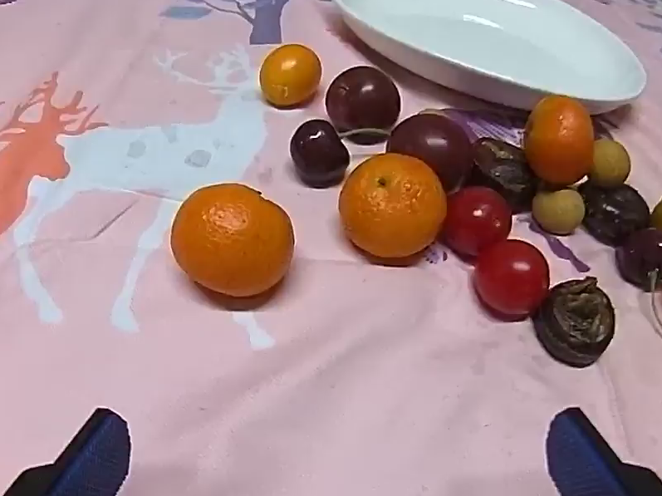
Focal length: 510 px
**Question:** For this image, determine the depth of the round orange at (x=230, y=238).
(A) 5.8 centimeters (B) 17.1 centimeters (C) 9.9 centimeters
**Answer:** B

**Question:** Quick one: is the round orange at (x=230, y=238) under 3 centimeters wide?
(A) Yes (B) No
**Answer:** B

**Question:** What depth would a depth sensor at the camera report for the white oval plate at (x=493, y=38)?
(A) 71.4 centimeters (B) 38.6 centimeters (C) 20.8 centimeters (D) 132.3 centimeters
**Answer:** B

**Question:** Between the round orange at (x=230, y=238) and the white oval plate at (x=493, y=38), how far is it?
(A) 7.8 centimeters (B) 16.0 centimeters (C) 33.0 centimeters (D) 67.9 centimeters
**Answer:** C

